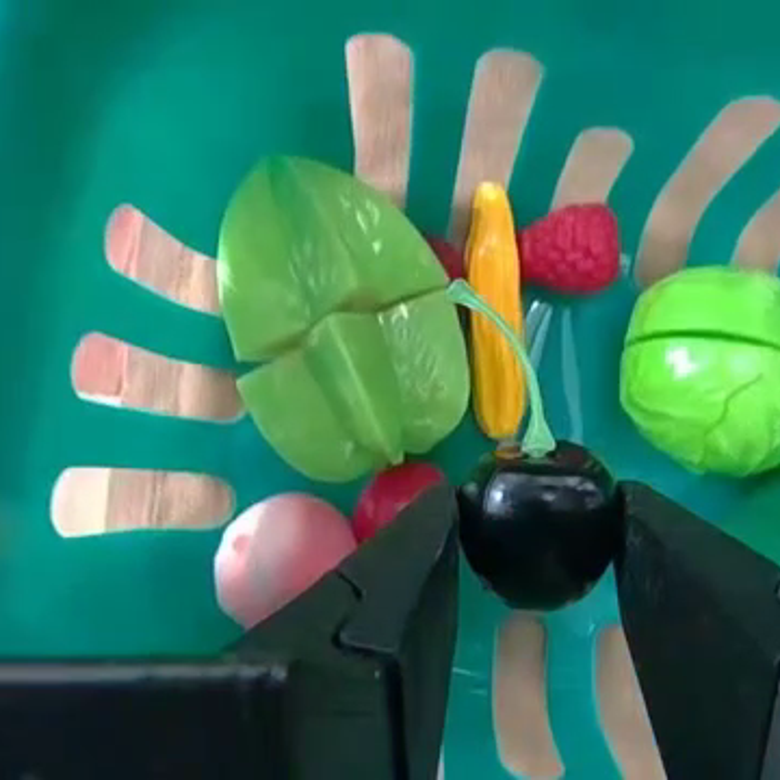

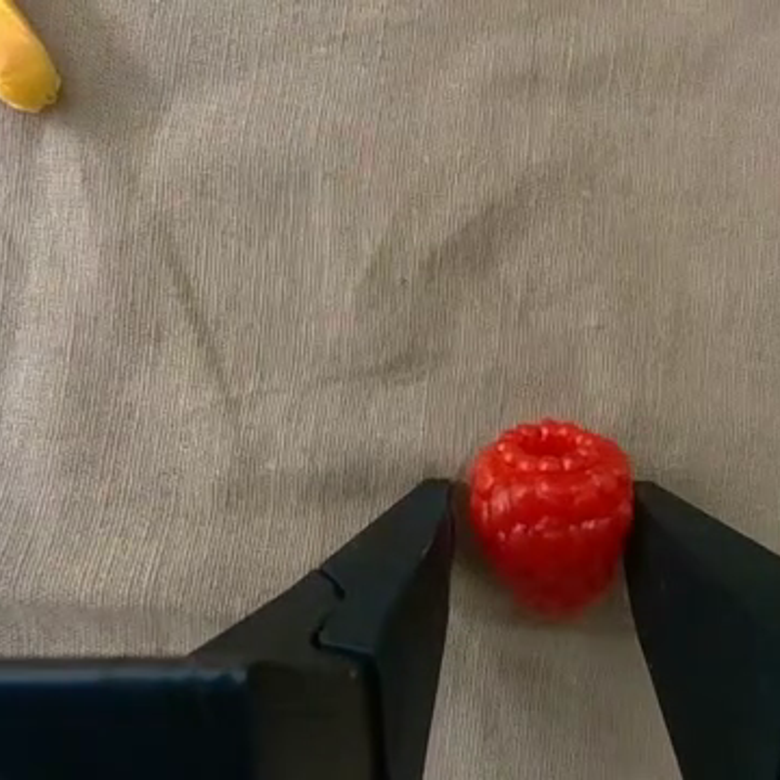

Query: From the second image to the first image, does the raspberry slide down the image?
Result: no
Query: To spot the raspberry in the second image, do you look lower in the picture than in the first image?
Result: yes
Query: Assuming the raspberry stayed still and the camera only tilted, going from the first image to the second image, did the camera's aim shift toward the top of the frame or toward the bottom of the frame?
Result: toward the top of the frame
